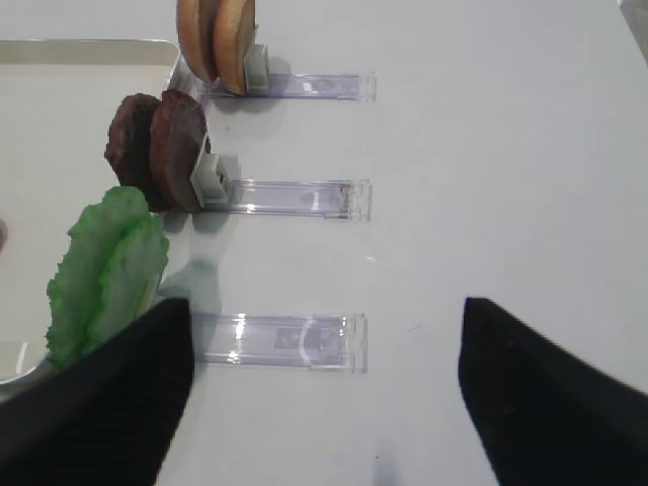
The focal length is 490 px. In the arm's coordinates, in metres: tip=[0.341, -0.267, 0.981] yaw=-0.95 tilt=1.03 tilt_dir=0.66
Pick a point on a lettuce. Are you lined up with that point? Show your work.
Lettuce: pixel (106, 268)
Where the gripper would land, going straight down: (340, 454)
Gap right in the picture ≈ -0.090 m
Gap up in the picture ≈ 0.052 m
Picture right, in the arm's axes = (cos(yaw), sin(yaw)) = (cos(-0.95), sin(-0.95)) = (0.582, -0.813)
Picture up, in the arm's axes = (-sin(yaw), cos(yaw)) = (0.813, 0.582)
Move = gap right × picture right + gap up × picture up = -0.090 × (0.582, -0.813) + 0.052 × (0.813, 0.582) = (-0.010, 0.103) m
Target = tip + move = (0.341, -0.267) + (-0.010, 0.103) = (0.331, -0.164) m
Distance to move = √((-0.010)² + 0.103²) = 0.103 m
Lined up (within 0.02 m)? 0.103 ≥ 0.02, so no
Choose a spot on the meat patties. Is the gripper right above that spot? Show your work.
Meat patties: pixel (157, 150)
Where the gripper would land, going straight down: (340, 454)
Gap right in the picture ≈ -0.089 m
Gap up in the picture ≈ 0.131 m
Picture right, in the arm's axes = (cos(yaw), sin(yaw)) = (cos(-0.95), sin(-0.95)) = (0.582, -0.813)
Picture up, in the arm's axes = (-sin(yaw), cos(yaw)) = (0.813, 0.582)
Move = gap right × picture right + gap up × picture up = -0.089 × (0.582, -0.813) + 0.131 × (0.813, 0.582) = (0.055, 0.149) m
Target = tip + move = (0.341, -0.267) + (0.055, 0.149) = (0.396, -0.118) m
Distance to move = √(0.055² + 0.149²) = 0.159 m
Lined up (within 0.02 m)? 0.159 ≥ 0.02, so no
